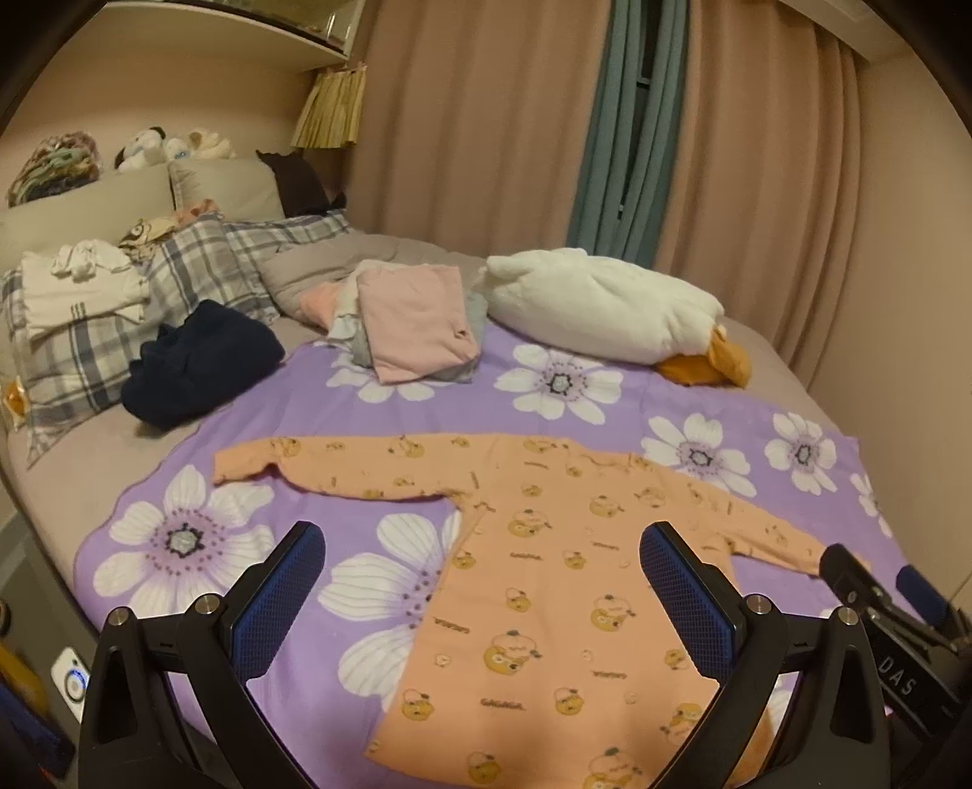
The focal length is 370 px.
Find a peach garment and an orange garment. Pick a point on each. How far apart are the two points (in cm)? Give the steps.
Peach garment: at (413, 311), depth ≈ 65.8 cm
Orange garment: at (727, 363), depth ≈ 64.6 cm
Offset across the image ≈ 63.4 cm
Depth offset = 65.8 − 64.6 = 1.2 cm
Distance = √(offset across the image² + depth offset²) = √(63.4² + 1.2²) = 63.4 cm
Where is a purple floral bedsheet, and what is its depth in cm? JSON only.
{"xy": [177, 538], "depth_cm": 27.8}
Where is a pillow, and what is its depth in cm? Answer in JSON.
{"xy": [241, 187], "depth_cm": 84.4}
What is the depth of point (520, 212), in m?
1.297
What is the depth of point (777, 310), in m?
1.140
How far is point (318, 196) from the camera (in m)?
1.170
